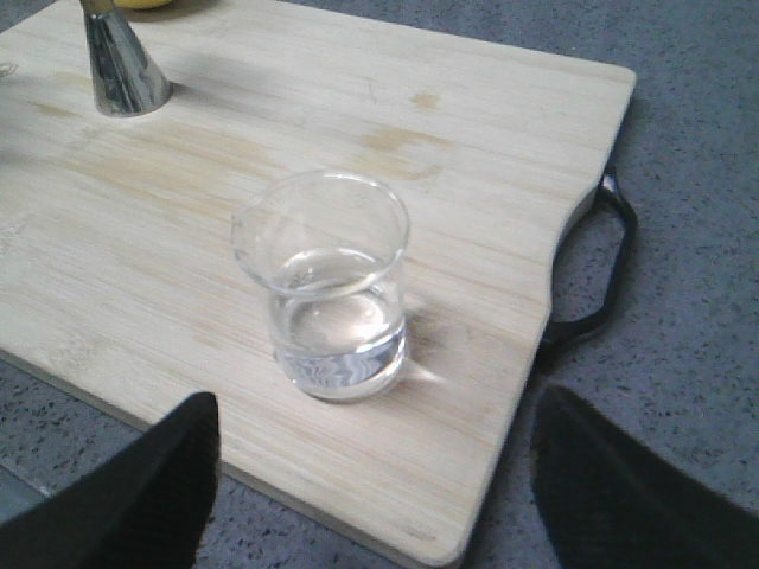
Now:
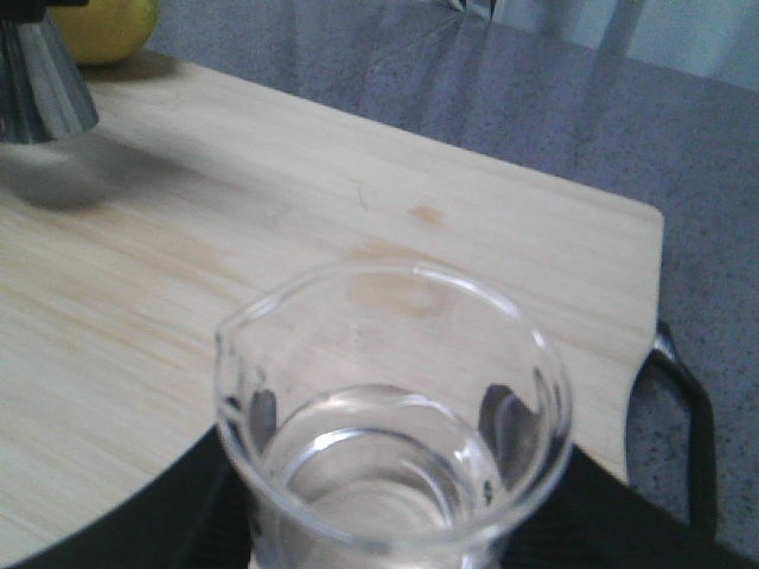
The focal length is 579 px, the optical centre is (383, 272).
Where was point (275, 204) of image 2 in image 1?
[304, 106]
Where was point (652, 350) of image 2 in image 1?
[598, 187]
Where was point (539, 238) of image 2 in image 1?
[518, 108]
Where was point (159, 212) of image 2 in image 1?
[218, 123]
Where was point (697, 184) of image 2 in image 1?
[694, 38]
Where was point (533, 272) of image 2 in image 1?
[508, 136]
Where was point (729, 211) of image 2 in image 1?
[719, 61]
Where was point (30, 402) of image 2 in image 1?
[154, 253]
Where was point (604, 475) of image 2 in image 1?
on the gripper
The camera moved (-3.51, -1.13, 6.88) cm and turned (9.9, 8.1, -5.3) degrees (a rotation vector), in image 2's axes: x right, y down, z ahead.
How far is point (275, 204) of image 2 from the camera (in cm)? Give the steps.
In image 1: (304, 106)
Lens distortion: small
Without the rotation = (304, 106) rotated by (-9.9, -8.1, 5.3) degrees = (234, 197)
Shift in x = 234 - 275 = -41 px
Pixels from centre = 234 - 383 = -149 px
Depth = (focal length * move right - pixels from centre * move ahead) / shift = (579 * (-3.51) - (-149) * 6.88) / (-41) = (-2032.29 - (-1025.12)) / (-41) = -1007.17 / (-41) = 24.6 cm
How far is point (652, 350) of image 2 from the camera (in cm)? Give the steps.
In image 1: (598, 187)
Lens distortion: small
Without the rotation = (598, 187) rotated by (-9.9, -8.1, 5.3) degrees = (510, 305)
Shift in x = 510 - 652 = -142 px
Pixels from centre = 510 - 383 = 127 px
Depth = (focal length * move right - pixels from centre * move ahead) / shift = (579 * (-3.51) - 127 * 6.88) / (-142) = (-2032.29 - 873.76) / (-142) = -2906.05 / (-142) = 20.5 cm
